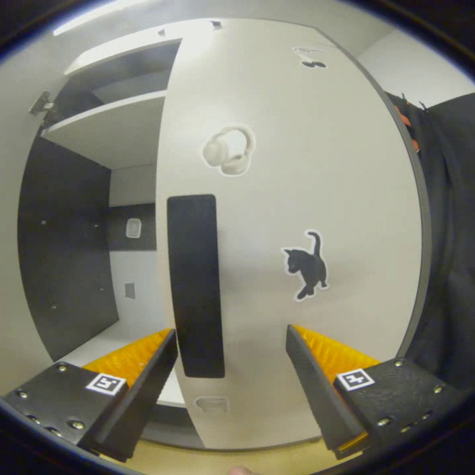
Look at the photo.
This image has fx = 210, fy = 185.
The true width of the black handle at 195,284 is 3.2 centimeters.
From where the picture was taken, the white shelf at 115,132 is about 29.4 centimeters away.
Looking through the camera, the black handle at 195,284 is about 13.1 centimeters away.
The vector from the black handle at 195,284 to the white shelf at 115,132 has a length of 35.5 centimeters.
